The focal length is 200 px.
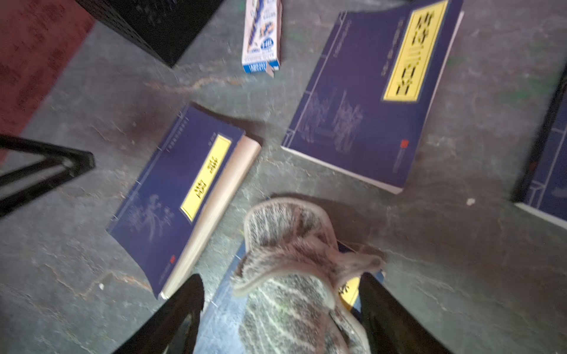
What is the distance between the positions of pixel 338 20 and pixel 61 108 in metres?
0.492

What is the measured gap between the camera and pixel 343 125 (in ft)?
0.718

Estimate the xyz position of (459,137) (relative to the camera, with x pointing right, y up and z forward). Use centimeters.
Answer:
(18.0, 3.4, 19.9)

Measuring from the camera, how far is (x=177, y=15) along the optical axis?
289mm

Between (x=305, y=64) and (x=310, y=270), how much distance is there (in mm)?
234

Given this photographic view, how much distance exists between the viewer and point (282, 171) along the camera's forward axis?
238mm

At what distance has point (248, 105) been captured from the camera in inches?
10.69

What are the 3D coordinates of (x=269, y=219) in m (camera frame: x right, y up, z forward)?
(-0.011, -0.045, 0.216)

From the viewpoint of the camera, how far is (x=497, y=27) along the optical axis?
213mm

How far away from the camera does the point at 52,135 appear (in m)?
0.349

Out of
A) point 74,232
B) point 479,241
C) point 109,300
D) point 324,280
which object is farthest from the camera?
point 74,232

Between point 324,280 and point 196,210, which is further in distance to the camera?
point 196,210

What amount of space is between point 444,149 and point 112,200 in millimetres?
420

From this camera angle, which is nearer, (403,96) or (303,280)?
(303,280)

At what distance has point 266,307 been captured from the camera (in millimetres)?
159

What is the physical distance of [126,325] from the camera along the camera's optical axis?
23.7 centimetres

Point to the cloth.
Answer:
[291, 276]

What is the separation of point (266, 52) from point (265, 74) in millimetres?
25
